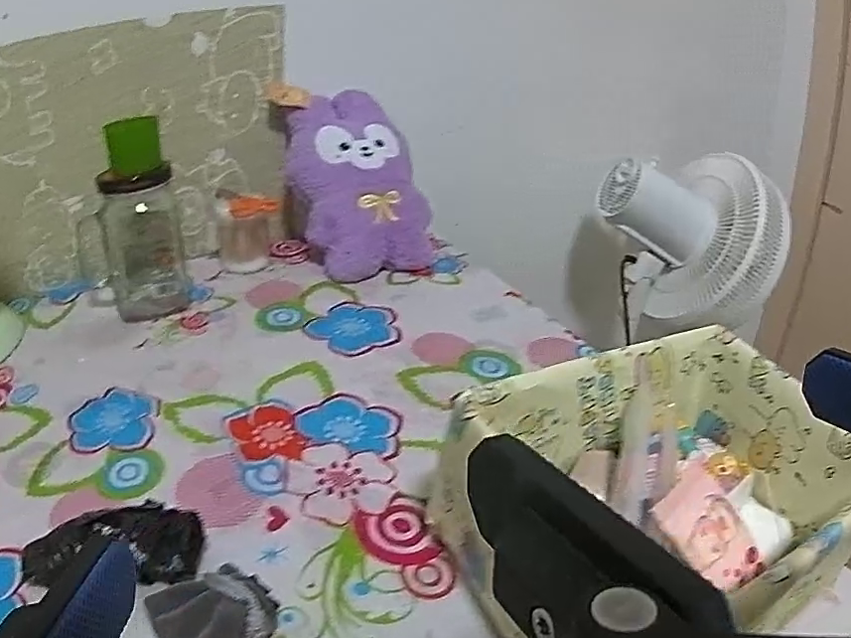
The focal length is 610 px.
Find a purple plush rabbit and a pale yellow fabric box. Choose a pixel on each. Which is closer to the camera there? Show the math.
Purple plush rabbit: pixel (351, 169), depth ≈ 59.7 cm
Pale yellow fabric box: pixel (819, 474), depth ≈ 26.6 cm
Compare the depths: 26.6 < 59.7
Closer: pale yellow fabric box
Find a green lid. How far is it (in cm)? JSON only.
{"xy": [130, 137], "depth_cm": 48.0}
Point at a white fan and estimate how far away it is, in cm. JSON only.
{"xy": [709, 227], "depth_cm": 72.4}
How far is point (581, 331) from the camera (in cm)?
102.1
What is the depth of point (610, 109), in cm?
81.1
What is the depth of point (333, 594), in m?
0.30
